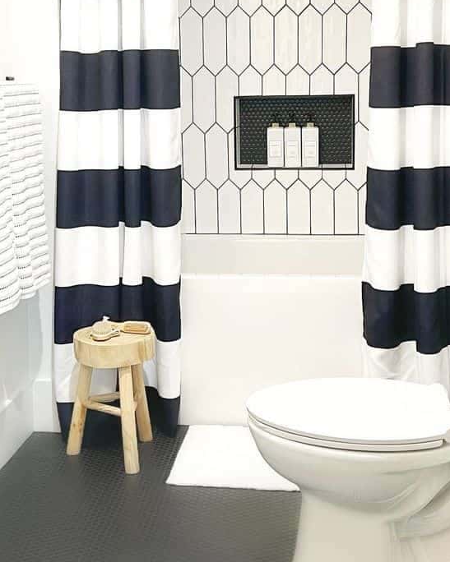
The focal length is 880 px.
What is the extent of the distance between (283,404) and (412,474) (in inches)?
12.7

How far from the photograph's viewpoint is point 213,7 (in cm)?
356

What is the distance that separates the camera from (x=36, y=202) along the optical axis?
2.67 meters

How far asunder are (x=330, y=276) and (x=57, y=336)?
0.93 metres

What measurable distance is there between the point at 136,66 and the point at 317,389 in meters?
1.19

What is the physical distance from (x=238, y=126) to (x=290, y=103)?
0.24m

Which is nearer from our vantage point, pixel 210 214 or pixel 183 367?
pixel 183 367

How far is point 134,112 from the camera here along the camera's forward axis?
2.75 metres

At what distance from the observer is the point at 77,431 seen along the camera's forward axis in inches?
112

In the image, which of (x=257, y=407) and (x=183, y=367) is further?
(x=183, y=367)

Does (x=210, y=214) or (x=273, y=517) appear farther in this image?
(x=210, y=214)

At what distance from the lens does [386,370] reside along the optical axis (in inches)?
112

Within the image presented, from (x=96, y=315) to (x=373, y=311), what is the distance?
899mm

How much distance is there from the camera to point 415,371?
286 cm

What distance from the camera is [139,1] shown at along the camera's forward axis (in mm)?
2694

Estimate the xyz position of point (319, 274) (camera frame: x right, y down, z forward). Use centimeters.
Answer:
(38, -3, 355)

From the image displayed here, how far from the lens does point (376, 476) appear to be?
194cm

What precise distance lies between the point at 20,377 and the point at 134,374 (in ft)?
1.31

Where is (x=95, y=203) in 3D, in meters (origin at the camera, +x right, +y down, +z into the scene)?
(-0.42, -0.25, 2.84)

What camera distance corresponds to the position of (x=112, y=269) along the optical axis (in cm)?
289

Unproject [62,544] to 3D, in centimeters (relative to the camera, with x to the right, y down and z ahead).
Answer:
(-41, 67, 233)

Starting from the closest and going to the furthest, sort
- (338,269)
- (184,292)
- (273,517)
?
(273,517), (184,292), (338,269)

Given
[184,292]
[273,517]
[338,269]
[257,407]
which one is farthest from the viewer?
[338,269]
